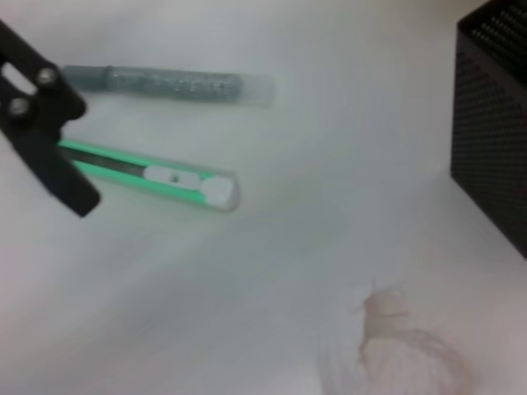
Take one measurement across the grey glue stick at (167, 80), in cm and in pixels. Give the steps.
Physical size ≈ 1.6 cm
Endpoints: (166, 98), (168, 69)
Apparent size = √((168 − 166)² + (98 − 69)²) = 29 px
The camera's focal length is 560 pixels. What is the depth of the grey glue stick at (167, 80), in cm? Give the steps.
Distance = focal length × physical size / apparent size = 560 × 1.6 / 29 = 30.9 cm
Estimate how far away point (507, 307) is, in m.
0.22
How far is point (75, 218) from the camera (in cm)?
30.3
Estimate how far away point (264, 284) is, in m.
0.26
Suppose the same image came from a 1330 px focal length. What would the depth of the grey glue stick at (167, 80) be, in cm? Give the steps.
Distance = focal length × physical size / apparent size = 1330 × 1.6 / 29 = 73.4 cm
